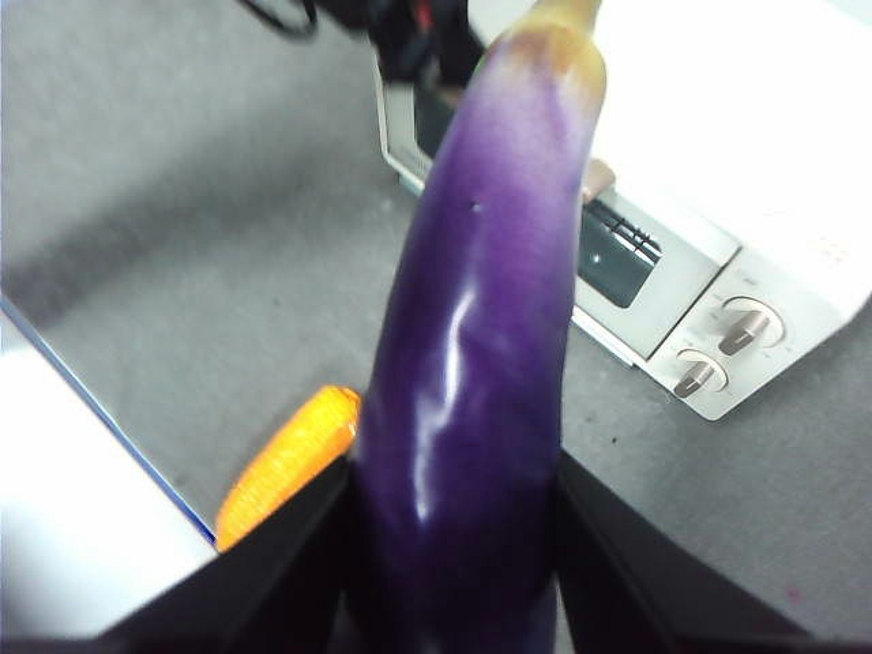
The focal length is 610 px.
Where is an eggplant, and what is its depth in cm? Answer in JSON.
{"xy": [455, 453], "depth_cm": 9.2}
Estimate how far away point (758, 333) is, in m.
0.346
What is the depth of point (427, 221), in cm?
11.0
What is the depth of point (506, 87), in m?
0.120
